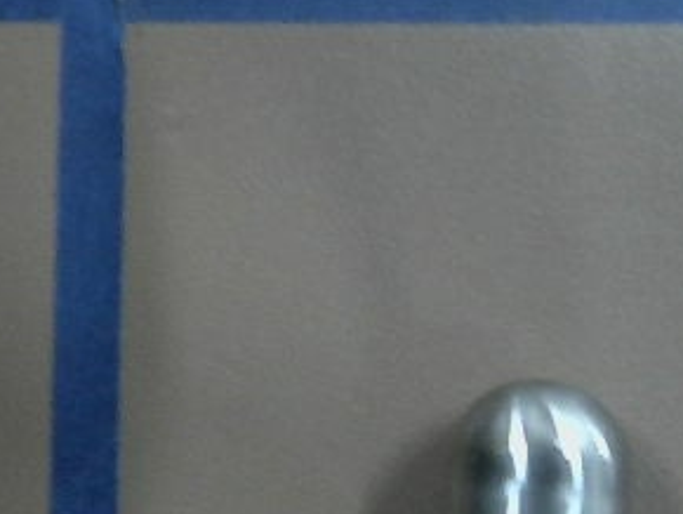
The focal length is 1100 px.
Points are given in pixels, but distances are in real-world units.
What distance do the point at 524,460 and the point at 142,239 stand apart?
0.06 metres

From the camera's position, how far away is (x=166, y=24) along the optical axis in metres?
0.16

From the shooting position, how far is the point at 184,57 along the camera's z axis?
6.29 inches

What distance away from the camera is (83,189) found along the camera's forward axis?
0.16 meters

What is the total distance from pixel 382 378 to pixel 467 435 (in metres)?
0.02

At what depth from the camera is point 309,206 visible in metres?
0.16

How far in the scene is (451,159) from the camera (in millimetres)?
158

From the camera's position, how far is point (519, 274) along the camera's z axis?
6.22 inches

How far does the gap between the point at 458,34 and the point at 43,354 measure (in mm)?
76

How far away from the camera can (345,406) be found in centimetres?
15.8

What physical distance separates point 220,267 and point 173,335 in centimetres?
1.2

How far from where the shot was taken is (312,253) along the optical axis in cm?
15.9

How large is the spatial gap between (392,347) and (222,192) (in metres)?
0.03

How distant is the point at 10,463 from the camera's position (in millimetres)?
160

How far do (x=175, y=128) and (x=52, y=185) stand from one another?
0.02 metres

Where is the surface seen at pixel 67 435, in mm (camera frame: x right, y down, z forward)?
(-39, 25, 160)

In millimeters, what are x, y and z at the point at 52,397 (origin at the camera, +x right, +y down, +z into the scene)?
(-41, 20, 160)

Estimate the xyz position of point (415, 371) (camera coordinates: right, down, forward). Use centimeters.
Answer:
(1.1, 1.6, 15.8)
